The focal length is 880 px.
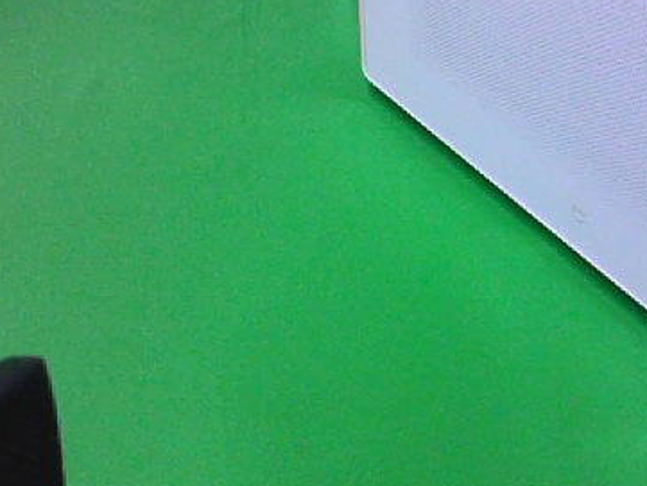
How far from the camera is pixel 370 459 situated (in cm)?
39.5

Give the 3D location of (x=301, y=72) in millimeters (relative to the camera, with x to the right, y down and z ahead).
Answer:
(-14, -111, 572)

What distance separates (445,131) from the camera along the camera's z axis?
1.652 feet

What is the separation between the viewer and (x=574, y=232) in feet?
1.471

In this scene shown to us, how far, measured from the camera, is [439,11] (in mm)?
447

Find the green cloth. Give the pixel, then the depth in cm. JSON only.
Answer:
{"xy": [163, 244], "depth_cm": 48.5}

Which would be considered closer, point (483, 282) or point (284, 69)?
point (483, 282)

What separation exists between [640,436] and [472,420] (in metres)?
0.075

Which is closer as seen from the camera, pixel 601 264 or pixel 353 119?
pixel 601 264

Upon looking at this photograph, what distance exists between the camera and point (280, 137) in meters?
0.534

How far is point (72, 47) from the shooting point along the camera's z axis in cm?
60.2

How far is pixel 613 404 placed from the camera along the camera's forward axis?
0.403m

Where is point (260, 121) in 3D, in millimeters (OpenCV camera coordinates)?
(-38, -75, 544)

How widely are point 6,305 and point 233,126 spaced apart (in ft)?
0.537

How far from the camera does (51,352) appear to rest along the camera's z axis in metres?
0.445

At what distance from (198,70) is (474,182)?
0.657 ft

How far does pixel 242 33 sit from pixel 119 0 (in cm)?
9.8
